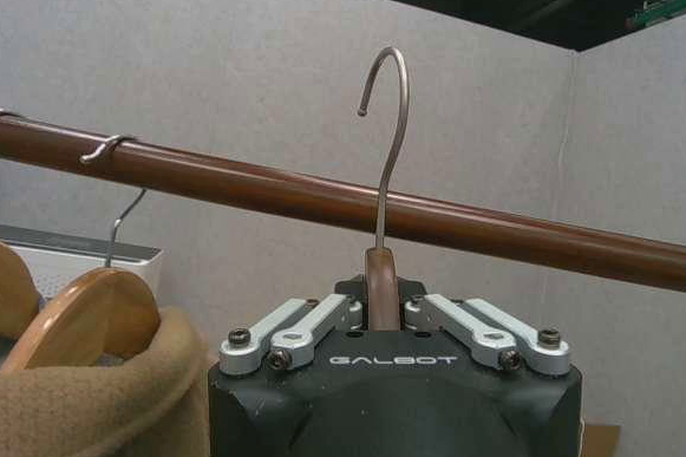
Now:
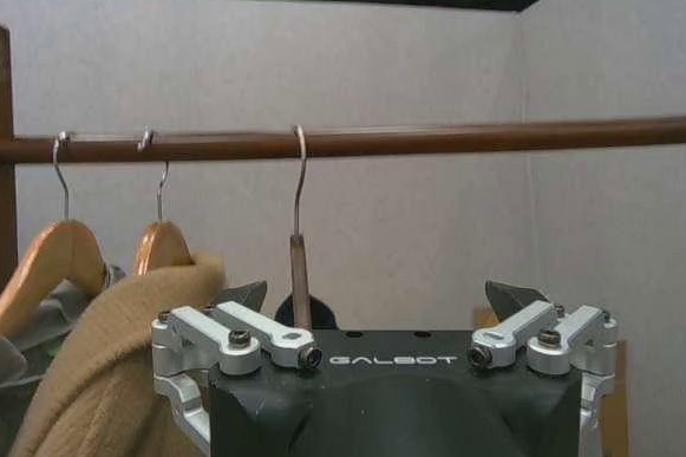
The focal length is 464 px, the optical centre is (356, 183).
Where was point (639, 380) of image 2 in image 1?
out of view
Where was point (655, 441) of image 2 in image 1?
out of view
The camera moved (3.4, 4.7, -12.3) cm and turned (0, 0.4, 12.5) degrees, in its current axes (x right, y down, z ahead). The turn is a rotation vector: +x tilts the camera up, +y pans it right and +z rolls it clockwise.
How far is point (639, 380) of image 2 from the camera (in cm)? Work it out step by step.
Same point in image 1: out of view, so can't triangulate
Estimated depth: about 116.6 cm
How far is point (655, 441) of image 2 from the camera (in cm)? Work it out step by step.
Same point in image 1: out of view, so can't triangulate
Estimated depth: about 113.4 cm
